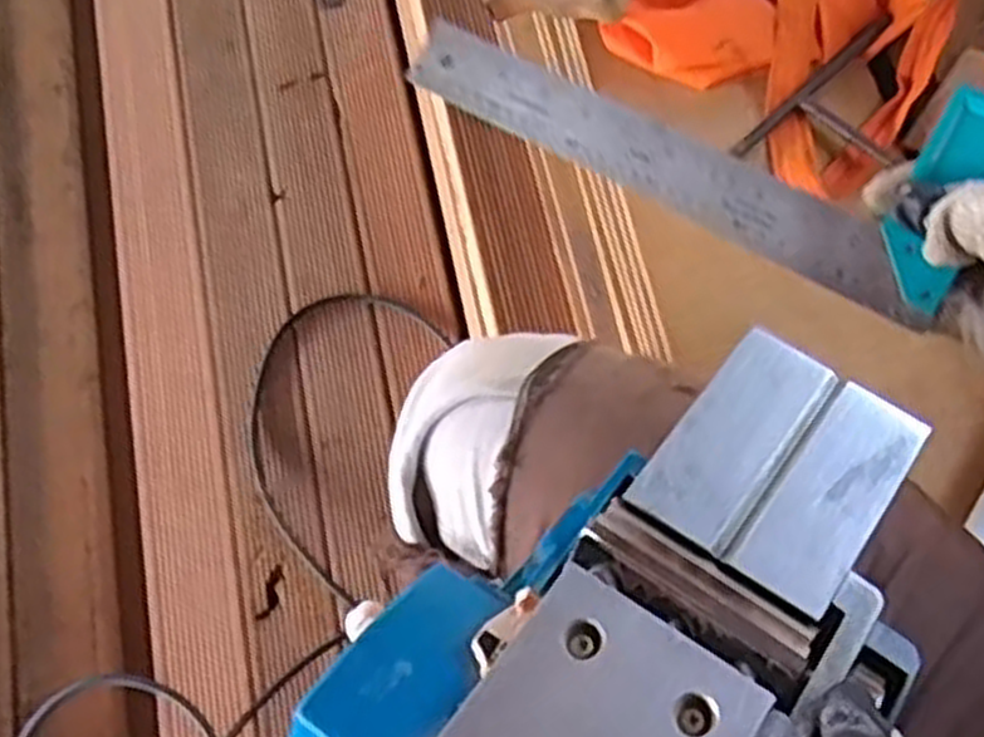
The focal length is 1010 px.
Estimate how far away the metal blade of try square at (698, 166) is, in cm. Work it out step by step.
Edges: (410, 67), (930, 322)
Actual size ≈ 29.0 cm
Size in the image = √((930 - 410)² + (322 - 67)²) = 579 px
Depth = focal length · actual size / size in the image = 1010 · 29.0 / 579 = 50.6 cm
